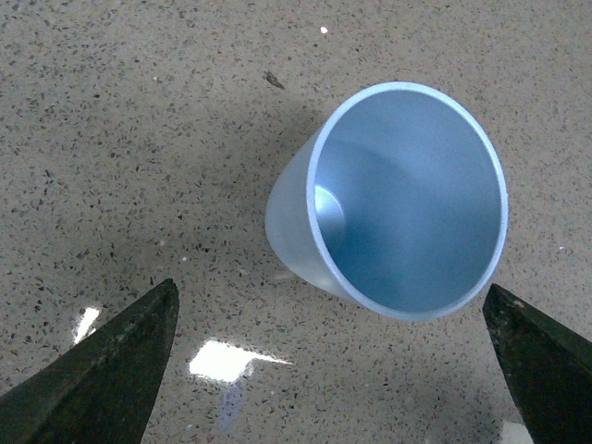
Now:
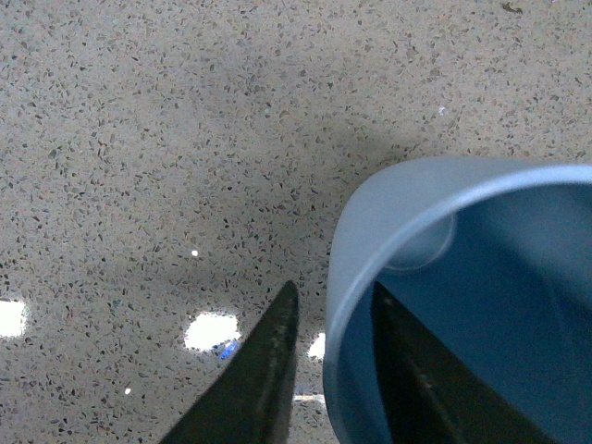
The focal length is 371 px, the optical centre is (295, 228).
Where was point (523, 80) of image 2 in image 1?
out of view
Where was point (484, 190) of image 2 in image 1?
moved
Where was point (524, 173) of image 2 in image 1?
moved
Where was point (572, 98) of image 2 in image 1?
out of view
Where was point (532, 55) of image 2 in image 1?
out of view
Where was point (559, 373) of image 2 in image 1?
out of view
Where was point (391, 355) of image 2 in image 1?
on the gripper
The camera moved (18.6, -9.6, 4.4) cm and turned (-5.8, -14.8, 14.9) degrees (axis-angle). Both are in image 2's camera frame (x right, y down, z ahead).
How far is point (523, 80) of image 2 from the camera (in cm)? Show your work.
Match in image 1: out of view, so can't triangulate
Depth ≈ 17.7 cm
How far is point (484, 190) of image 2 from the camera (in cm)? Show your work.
Match in image 1: it moved, so can't triangulate
Depth ≈ 6.6 cm
